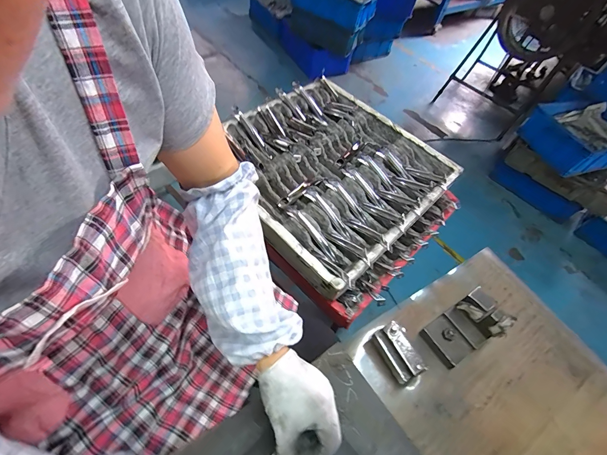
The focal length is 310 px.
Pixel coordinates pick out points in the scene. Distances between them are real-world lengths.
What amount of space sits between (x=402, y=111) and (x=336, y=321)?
1748 mm

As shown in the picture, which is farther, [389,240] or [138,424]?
[389,240]

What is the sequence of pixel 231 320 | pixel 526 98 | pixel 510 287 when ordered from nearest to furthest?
pixel 231 320, pixel 510 287, pixel 526 98

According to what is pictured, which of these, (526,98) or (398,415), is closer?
(398,415)

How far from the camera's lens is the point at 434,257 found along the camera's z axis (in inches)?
54.59

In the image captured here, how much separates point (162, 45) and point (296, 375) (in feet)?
1.131

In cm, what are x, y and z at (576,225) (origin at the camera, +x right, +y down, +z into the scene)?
(142.7, -1.3, 162.0)

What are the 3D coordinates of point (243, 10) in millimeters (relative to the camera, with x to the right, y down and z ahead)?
(-443, -1607, 2298)

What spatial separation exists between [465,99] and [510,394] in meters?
2.347

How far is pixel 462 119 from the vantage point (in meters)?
2.134

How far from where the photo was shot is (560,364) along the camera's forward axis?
0.478m

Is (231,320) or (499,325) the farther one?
(499,325)

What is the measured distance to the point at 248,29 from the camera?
227.7 cm

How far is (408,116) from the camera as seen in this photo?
206.3 cm

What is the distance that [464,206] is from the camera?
191.2 cm

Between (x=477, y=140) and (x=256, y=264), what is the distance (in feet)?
6.811

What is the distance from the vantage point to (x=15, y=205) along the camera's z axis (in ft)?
0.669

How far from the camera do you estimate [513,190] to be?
5.733 feet

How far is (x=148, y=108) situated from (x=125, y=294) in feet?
0.783

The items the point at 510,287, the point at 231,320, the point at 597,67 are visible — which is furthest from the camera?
the point at 597,67

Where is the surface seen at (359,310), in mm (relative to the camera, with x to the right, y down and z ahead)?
(131, 194, 733)

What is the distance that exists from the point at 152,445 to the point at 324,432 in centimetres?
22.0

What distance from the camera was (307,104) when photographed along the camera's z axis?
96.5 centimetres
